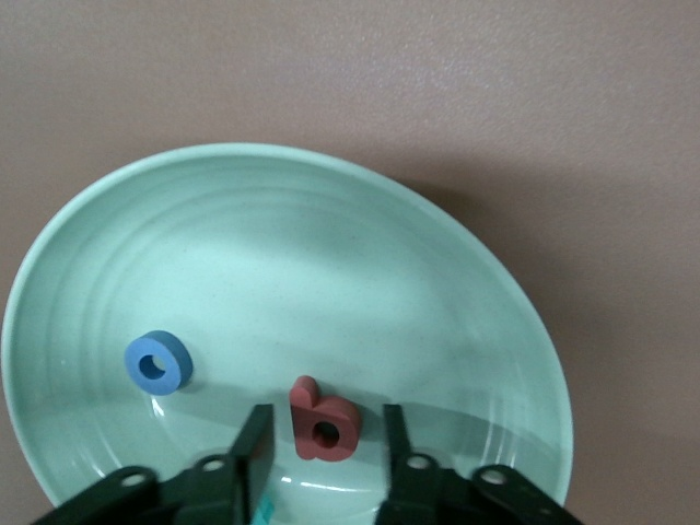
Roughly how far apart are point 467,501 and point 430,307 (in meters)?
0.057

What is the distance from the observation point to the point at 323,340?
153mm

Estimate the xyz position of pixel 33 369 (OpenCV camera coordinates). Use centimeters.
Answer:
(-11.7, 3.7, 15.3)

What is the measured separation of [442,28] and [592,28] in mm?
41

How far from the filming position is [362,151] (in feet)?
0.448

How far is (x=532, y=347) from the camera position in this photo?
12.3cm

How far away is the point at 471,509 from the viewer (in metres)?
0.104

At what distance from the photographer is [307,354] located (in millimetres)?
155

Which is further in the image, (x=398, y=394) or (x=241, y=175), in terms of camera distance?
(x=398, y=394)

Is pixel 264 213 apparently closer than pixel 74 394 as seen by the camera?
Yes

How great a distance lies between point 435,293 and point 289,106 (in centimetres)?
7.6

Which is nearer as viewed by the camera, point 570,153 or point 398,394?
point 570,153

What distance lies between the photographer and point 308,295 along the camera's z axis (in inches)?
5.83

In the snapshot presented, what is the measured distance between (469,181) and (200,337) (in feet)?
0.367

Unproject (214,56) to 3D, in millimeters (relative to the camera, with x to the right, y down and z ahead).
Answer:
(-44, -67, 134)

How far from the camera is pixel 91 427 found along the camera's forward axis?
16.9 centimetres

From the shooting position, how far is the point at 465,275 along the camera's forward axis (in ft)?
0.413

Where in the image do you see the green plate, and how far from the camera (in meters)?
(327, 252), 0.141 meters
